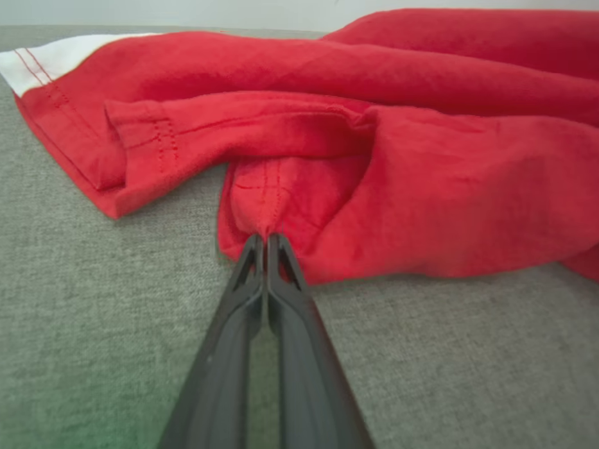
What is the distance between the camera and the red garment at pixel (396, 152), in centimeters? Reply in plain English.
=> Seen from the camera, the red garment at pixel (396, 152) lies at a depth of 11.2cm.
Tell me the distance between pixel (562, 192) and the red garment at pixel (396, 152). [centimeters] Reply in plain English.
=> The straight-line distance between pixel (562, 192) and the red garment at pixel (396, 152) is 5.6cm.
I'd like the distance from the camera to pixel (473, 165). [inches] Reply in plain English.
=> The estimated depth of pixel (473, 165) from the camera is 4.4in.
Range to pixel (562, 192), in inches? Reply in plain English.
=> In this image, the depth of pixel (562, 192) is roughly 4.4in.
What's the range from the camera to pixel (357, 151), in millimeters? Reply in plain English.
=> The distance between the lens and pixel (357, 151) is 137mm.
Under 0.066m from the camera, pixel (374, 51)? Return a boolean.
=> false
